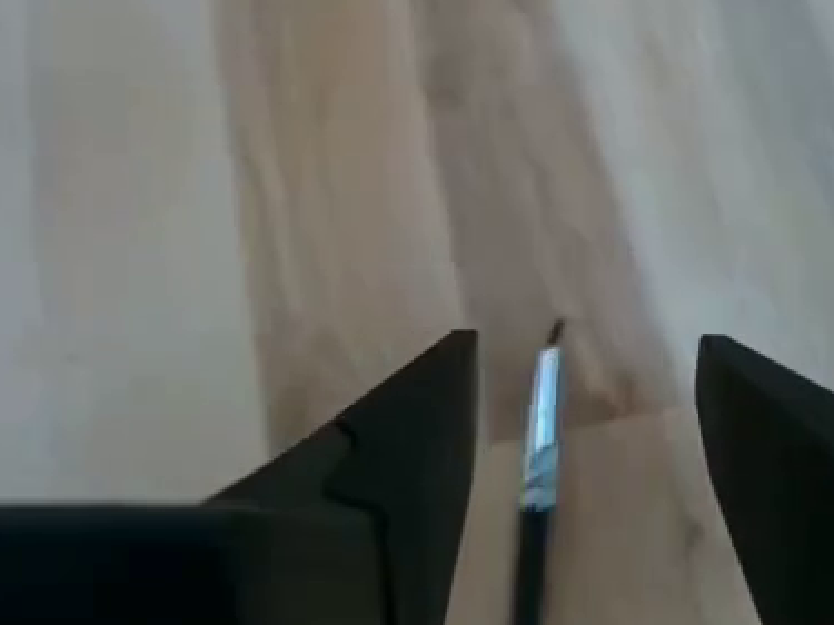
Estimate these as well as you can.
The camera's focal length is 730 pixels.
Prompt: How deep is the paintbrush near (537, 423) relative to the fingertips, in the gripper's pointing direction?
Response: 2.6 centimeters.

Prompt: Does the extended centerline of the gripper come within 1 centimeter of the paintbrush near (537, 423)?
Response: Nope.

